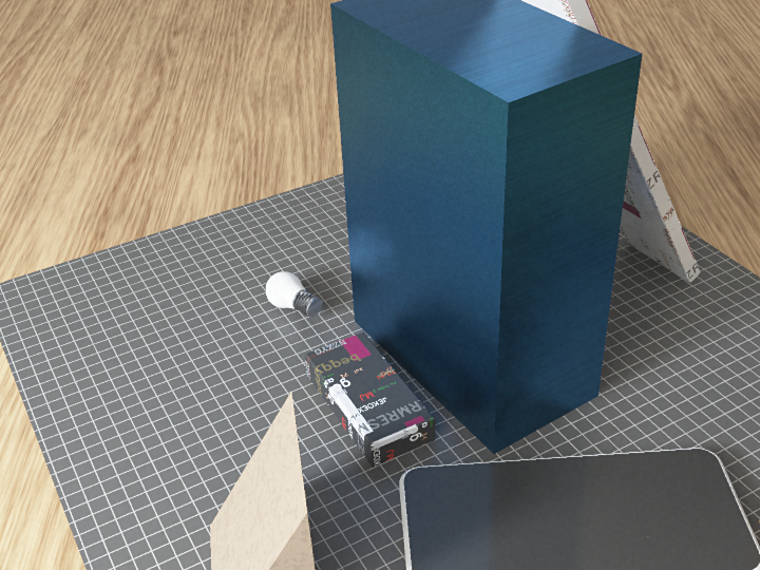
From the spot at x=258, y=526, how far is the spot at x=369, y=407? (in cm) approx. 9.9 cm
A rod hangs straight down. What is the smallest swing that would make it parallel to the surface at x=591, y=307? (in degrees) approx. 0 deg
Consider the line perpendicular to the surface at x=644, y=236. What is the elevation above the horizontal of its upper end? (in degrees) approx. 30 deg
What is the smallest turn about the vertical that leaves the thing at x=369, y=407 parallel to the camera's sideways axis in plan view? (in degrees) approx. 62 deg
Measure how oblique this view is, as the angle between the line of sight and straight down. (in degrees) approx. 53 deg
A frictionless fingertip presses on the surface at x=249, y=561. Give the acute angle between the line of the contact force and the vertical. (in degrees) approx. 59 deg
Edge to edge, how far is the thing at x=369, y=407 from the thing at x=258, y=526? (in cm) approx. 3.7 cm
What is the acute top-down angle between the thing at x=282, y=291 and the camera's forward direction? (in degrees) approx. 45 deg
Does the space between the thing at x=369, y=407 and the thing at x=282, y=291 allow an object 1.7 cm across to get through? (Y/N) Y
